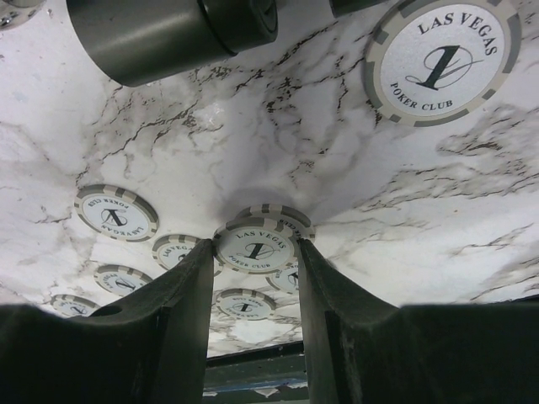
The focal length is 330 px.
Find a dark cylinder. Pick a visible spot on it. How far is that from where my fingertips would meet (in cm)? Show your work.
Where the fingertips would meet: pixel (258, 247), depth: about 14.9 cm
Dark cylinder: pixel (141, 41), depth: about 7.1 cm
Forward = object depth - fingertip depth = 7.1 - 14.9 = -7.8 cm
Right of the fingertips: about -2.2 cm
Down from the fingertips: about -5.5 cm
Straight-line distance = sqrt(forward^2 + right^2 + down^2) = sqrt((-7.8)^2 + (-2.2)^2 + (-5.5)^2) = 9.8 cm
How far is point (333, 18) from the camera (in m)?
0.088
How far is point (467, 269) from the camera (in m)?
0.168
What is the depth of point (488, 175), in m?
0.122
